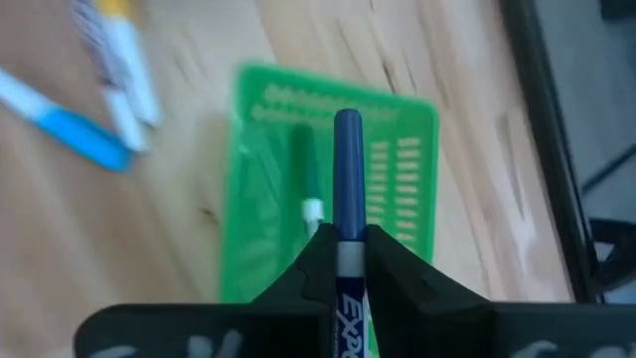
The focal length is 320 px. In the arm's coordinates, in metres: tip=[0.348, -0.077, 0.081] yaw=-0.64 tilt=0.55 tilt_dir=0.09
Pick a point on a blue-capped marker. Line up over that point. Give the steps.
Blue-capped marker: pixel (347, 179)
Spot straight below the gripper: (273, 211)
Gap right in the picture ≈ -0.004 m
Gap up in the picture ≈ 0.018 m
Picture right, in the arm's axes = (cos(yaw), sin(yaw)) = (cos(-0.64), sin(-0.64)) = (0.802, -0.597)
Picture up, in the arm's axes = (-sin(yaw), cos(yaw)) = (0.597, 0.802)
Move = gap right · picture right + gap up · picture up = -0.004 · (0.802, -0.597) + 0.018 · (0.597, 0.802) = (0.008, 0.017) m
Target = tip + move = (0.348, -0.077) + (0.008, 0.017) = (0.356, -0.060) m
Distance to move = √(0.008² + 0.017²) = 0.019 m
Lined up before moving (within 0.02 m)? 0.019 < 0.02, so yes
